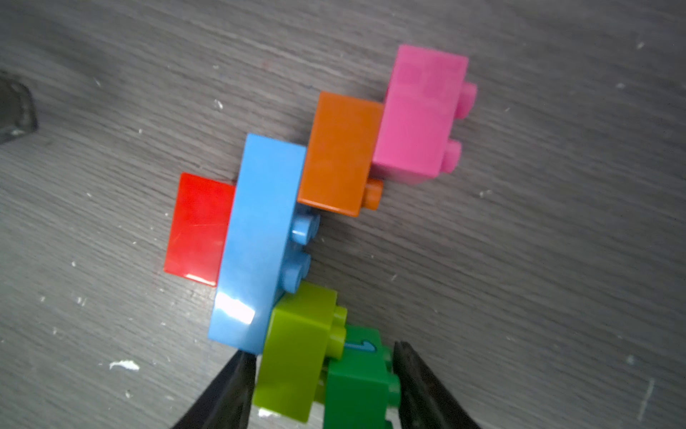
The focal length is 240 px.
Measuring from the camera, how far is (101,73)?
0.11 m

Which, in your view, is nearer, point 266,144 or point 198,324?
point 266,144

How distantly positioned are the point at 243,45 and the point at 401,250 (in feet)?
0.34

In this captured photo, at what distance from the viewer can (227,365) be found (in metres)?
0.08

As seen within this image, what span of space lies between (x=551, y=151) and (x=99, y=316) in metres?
0.21

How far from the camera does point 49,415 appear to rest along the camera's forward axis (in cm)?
12.4

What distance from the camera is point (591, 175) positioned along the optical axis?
8.9 cm

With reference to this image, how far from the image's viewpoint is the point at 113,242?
0.374 ft

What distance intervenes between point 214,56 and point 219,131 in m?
0.03

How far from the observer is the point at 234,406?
3.11 inches

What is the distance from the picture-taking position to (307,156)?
6.8cm

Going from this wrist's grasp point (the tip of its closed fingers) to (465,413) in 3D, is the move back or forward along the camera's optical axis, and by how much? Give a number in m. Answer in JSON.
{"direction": "back", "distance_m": 0.034}

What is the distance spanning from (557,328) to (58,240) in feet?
0.74

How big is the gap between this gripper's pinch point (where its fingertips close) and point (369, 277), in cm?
3.1

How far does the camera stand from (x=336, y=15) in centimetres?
9.6

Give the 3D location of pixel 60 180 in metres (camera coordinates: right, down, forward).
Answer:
(-0.131, -0.016, 0.115)

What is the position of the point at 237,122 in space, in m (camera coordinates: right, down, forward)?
(-0.042, -0.038, 0.104)

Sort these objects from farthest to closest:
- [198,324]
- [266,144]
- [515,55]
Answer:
[198,324] > [515,55] > [266,144]

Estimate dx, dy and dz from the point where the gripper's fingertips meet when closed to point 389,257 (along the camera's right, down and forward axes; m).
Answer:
(0.023, -0.035, 0.004)

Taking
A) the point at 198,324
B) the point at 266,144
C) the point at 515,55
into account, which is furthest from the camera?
the point at 198,324

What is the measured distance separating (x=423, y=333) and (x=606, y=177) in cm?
8.8

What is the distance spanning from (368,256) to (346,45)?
0.08 meters

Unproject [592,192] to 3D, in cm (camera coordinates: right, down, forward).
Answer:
(9.7, -0.8, 8.9)

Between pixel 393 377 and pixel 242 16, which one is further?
pixel 242 16

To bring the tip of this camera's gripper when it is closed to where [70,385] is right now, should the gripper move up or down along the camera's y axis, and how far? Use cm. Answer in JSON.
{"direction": "down", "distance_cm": 2.9}

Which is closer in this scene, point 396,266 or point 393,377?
point 393,377

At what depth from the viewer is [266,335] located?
7.0 cm
